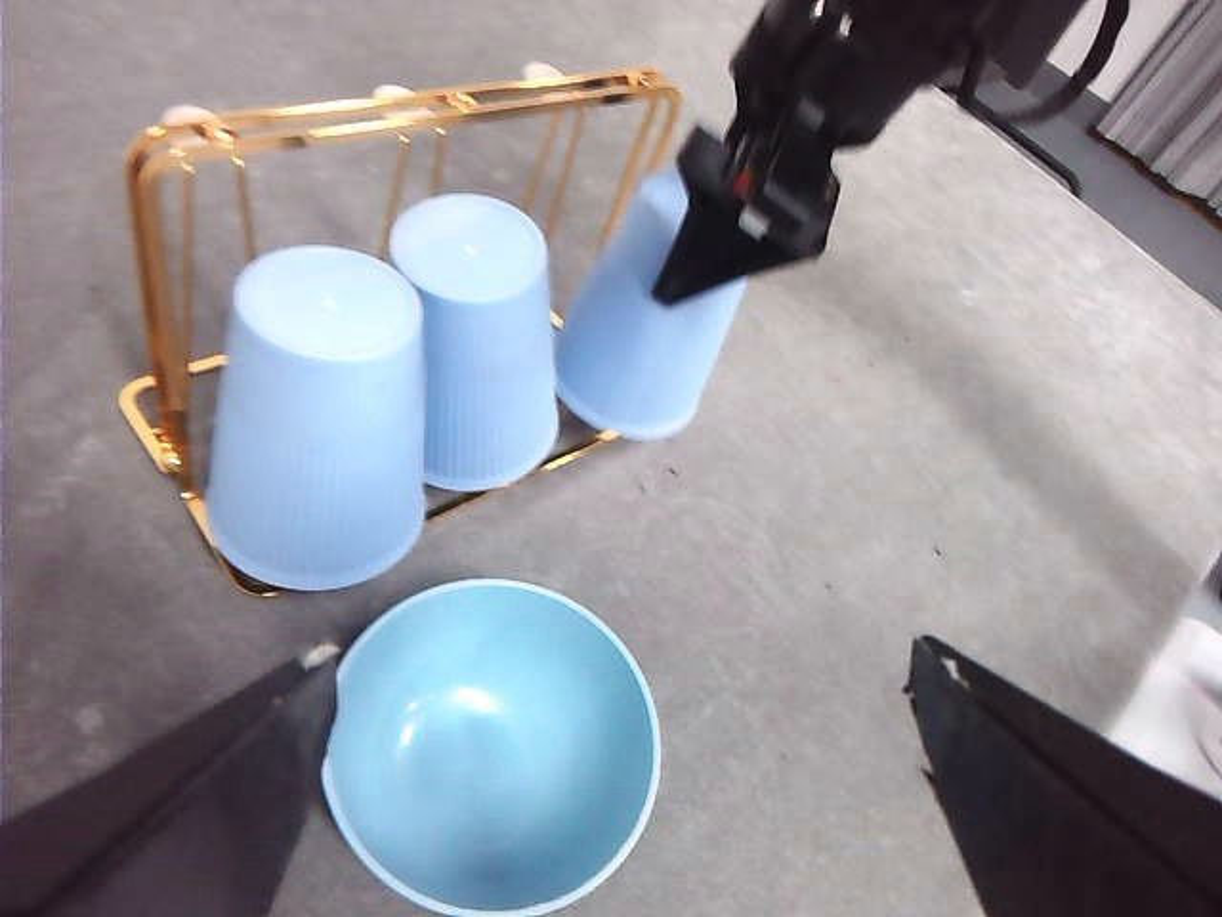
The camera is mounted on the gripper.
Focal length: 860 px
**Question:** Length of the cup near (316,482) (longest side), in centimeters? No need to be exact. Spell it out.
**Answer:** thirteen centimetres

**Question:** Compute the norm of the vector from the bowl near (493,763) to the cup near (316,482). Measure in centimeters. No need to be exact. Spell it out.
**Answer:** fourteen centimetres

